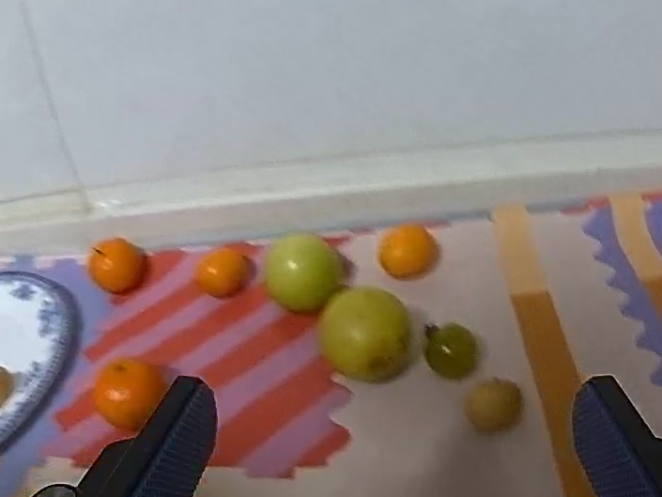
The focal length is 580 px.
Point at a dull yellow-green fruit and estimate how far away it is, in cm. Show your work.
Pixel: (492, 406)
Opposite edges: (467, 416), (522, 394)
Size in the image = sqrt((522 - 467)**2 + (416 - 394)**2) = 59 px
Real size ~ 2.8 cm
Distance from the camera = focal length * real size / size in the image = 580 * 2.8 / 59 = 27.5 cm
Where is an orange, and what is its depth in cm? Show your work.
Pixel: (409, 249)
Opposite edges: (380, 265), (434, 238)
Size in the image = sqrt((434 - 380)**2 + (265 - 238)**2) = 60 px
Real size ~ 3.9 cm
Distance from the camera = focal length * real size / size in the image = 580 * 3.9 / 60 = 37.7 cm
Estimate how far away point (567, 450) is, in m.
0.255
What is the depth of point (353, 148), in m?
0.401
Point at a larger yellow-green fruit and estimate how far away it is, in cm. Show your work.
Pixel: (362, 325)
Opposite edges: (318, 334), (411, 334)
Size in the image = 411 - 318 = 93 px
Real size ~ 4.8 cm
Distance from the camera = focal length * real size / size in the image = 580 * 4.8 / 93 = 29.9 cm
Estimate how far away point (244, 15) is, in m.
0.346
